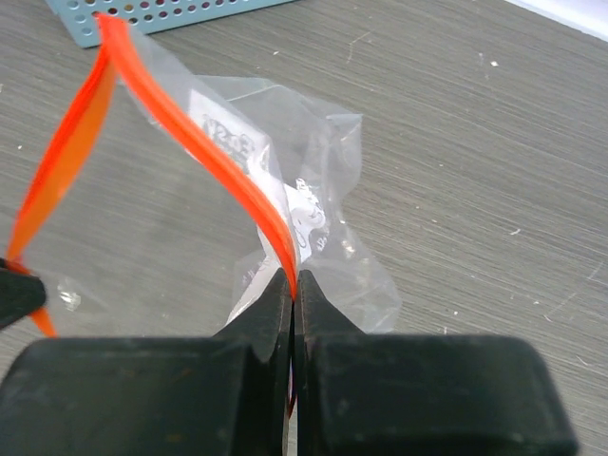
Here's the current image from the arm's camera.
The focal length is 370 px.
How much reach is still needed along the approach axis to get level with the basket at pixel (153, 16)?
approximately 31.6 centimetres

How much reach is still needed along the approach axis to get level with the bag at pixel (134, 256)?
approximately 11.0 centimetres

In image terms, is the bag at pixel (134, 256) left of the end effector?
yes

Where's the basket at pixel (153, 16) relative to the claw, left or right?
left

